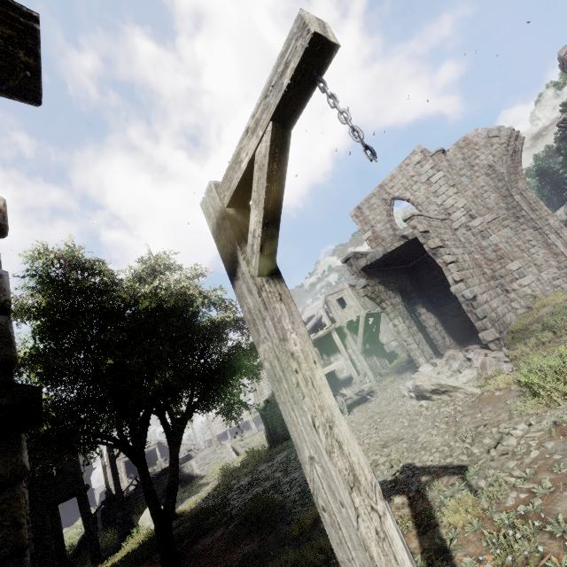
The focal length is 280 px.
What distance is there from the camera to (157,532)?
9094 millimetres

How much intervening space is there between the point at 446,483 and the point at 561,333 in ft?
23.8

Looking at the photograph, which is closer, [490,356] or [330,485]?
[330,485]

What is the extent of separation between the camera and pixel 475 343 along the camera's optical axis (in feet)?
44.8

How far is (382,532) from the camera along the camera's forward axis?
1553 mm

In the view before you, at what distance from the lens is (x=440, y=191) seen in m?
16.2

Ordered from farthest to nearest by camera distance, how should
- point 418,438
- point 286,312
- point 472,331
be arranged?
point 472,331 → point 418,438 → point 286,312

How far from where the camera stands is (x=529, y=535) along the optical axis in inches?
138

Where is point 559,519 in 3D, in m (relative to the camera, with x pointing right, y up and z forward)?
(3.45, -2.95, 3.54)

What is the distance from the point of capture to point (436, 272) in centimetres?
1675

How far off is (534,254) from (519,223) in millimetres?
1681

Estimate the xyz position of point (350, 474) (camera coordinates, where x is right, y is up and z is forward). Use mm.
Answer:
(385, -1098, 1631)

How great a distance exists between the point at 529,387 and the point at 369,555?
7.70 meters

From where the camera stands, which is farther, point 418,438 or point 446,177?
point 446,177

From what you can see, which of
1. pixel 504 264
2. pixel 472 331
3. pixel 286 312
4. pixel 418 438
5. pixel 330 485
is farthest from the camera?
pixel 472 331

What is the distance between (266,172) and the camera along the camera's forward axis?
5.87 feet

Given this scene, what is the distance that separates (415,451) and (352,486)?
7048 millimetres

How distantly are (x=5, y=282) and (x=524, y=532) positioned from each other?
6.33 metres

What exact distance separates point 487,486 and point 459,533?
3.51 feet

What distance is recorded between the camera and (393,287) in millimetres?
15141

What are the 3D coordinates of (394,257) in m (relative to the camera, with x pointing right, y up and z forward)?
(5.78, 1.36, 14.73)

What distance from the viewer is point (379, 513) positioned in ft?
5.25
